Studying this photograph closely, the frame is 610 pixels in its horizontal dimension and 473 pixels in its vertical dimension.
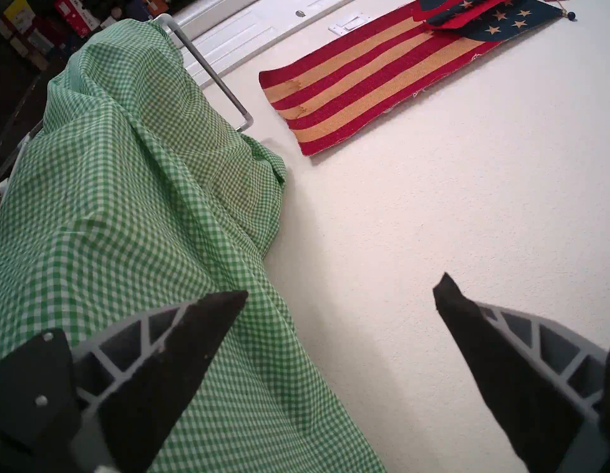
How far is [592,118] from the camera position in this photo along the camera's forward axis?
1.300ft

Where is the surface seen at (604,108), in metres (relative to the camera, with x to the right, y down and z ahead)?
(0.509, -0.215, 0.393)

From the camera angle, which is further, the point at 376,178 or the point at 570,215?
the point at 376,178

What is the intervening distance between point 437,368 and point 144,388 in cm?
36.9

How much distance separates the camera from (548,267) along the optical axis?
34.5 centimetres

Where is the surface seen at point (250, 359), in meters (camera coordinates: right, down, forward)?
(-0.050, 0.109, 0.276)

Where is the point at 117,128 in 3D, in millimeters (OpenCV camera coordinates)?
(-162, -91, 251)

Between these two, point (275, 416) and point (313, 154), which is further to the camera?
point (313, 154)

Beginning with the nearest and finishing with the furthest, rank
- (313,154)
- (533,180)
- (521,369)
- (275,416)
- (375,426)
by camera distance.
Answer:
(521,369), (275,416), (375,426), (533,180), (313,154)

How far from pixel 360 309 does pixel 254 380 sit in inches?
8.04

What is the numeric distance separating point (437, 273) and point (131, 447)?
1.337 ft

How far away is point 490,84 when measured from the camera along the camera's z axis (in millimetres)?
516

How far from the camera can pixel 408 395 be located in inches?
13.91

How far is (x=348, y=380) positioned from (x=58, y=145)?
1.299ft

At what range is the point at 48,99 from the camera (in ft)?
0.992

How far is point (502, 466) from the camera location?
275mm

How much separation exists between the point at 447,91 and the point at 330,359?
0.535 meters

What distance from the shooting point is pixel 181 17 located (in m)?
1.520

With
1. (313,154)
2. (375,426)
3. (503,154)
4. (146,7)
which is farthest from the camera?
(146,7)

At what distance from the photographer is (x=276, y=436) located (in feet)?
0.804

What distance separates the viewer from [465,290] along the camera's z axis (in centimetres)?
37.9

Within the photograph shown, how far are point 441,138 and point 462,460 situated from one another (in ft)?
1.565
